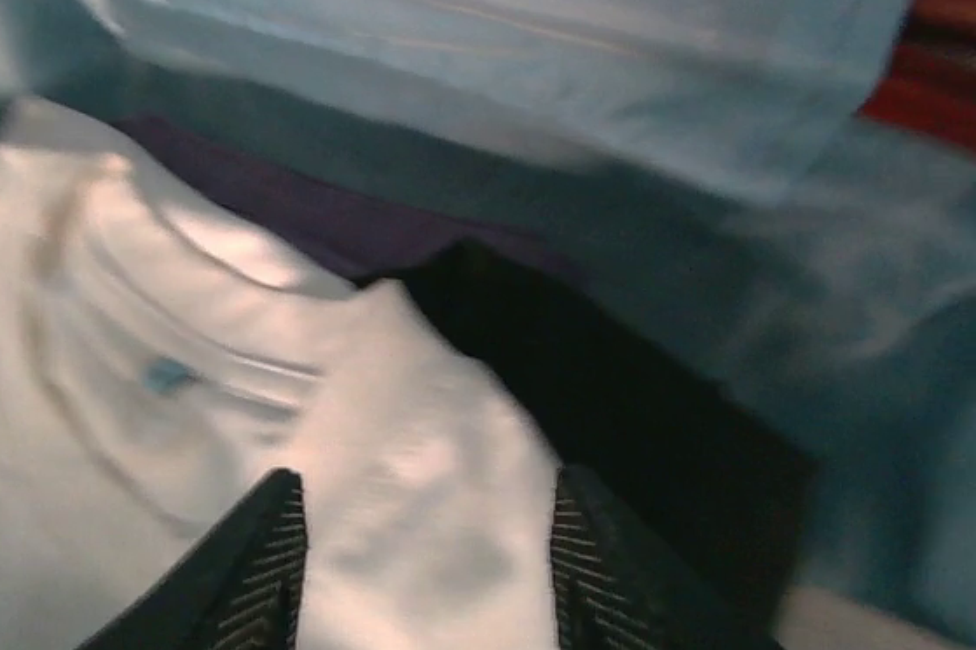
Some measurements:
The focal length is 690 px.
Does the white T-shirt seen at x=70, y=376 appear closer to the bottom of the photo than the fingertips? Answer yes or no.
No
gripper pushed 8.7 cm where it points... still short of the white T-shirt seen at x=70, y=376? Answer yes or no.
Yes
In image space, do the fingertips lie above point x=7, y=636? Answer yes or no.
Yes
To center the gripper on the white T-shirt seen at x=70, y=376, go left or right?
left
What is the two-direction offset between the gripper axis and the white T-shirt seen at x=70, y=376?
12.0 cm to the left, then 6.6 cm down
